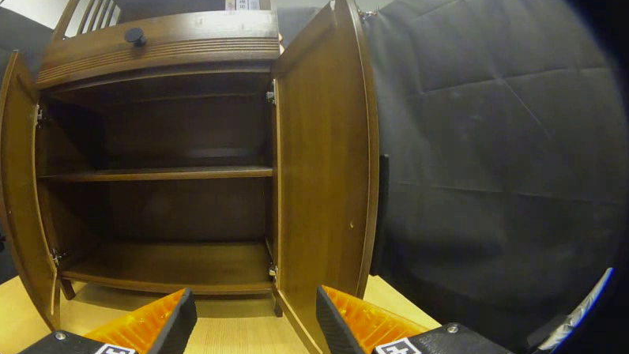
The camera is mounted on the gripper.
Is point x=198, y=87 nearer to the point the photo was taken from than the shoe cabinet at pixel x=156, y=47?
No.

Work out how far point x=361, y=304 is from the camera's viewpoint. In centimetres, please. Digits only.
11.8

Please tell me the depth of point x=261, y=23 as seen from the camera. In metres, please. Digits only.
0.339

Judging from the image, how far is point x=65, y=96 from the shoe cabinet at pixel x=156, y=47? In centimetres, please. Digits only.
21.0

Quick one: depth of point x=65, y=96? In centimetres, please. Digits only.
26.4

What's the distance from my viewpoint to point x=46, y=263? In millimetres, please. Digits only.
233

